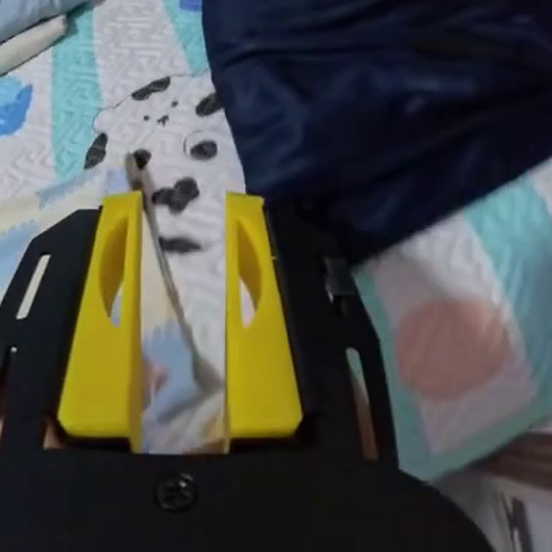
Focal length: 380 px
[request] Is pixel (115,389) nearer the camera than pixel (422,407), or is it the reverse?
[reply] Pixel (115,389)
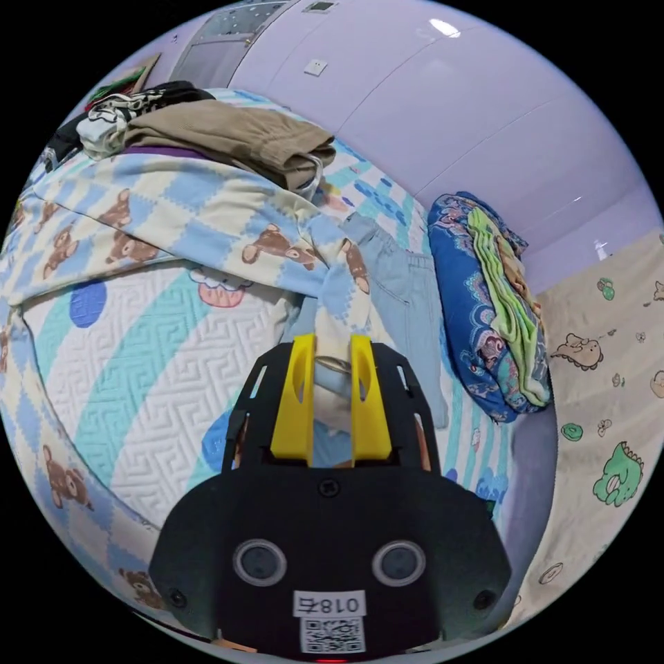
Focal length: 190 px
[request] Is pixel (472,359) nearer the camera than pixel (264,215), or is it the reverse?
[reply] Pixel (264,215)
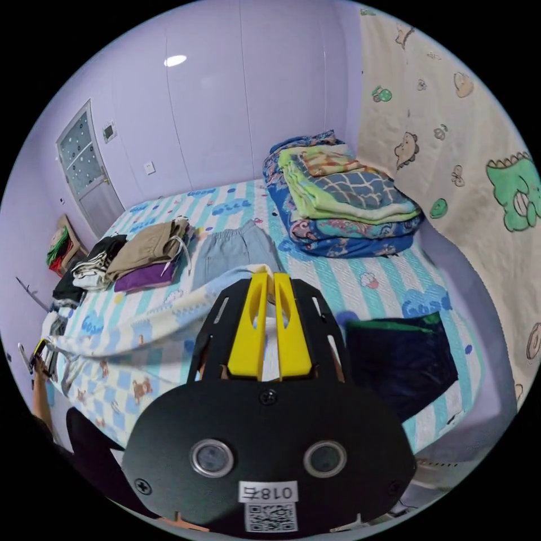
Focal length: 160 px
[request] Is pixel (134,309) nearer the camera than pixel (276,385), or is it the reverse?
[reply] Pixel (276,385)
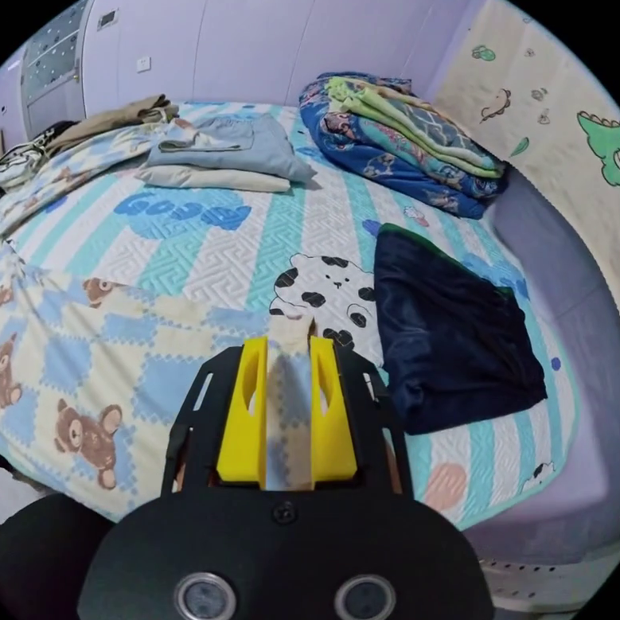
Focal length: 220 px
[request] Is pixel (485,332) nearer the camera than pixel (145,487), or is it the reverse?
[reply] Pixel (145,487)
